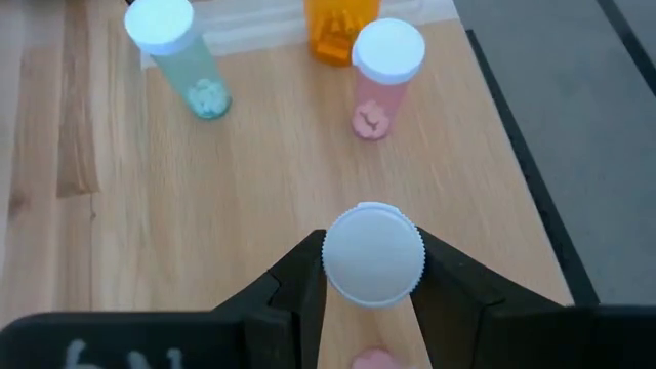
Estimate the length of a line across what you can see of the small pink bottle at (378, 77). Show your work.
True size ≈ 2.3 cm
Endpoints: (355, 66), (405, 90)
Apparent size = √((405 − 355)² + (90 − 66)²) = 55 px
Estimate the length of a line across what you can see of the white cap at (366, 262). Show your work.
True size ≈ 2.5 cm
Endpoints: (338, 291), (408, 221)
Apparent size = √((408 − 338)² + (291 − 221)²) = 99 px
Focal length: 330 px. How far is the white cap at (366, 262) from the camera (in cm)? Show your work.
Distance from the camera = focal length × true size / apparent size = 330 × 2.5 / 99 = 8.3 cm
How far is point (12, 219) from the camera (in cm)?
30.9
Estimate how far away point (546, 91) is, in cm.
131.3
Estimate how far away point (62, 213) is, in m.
0.312
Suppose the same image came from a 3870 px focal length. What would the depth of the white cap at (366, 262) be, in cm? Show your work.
Distance from the camera = focal length × true size / apparent size = 3870 × 2.5 / 99 = 97.7 cm
